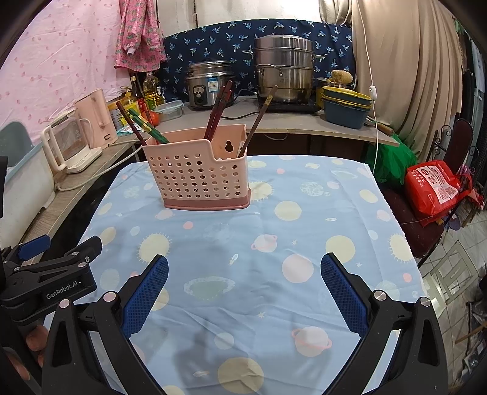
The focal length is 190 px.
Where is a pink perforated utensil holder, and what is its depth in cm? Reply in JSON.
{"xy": [198, 179], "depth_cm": 32.2}
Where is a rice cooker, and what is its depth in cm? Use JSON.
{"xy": [210, 85], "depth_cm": 76.1}
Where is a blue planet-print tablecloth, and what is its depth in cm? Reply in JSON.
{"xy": [259, 243], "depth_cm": 29.6}
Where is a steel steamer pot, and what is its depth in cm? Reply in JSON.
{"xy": [282, 70], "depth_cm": 61.6}
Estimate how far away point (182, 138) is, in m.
0.33
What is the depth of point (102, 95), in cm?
43.8
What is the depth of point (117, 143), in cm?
57.0
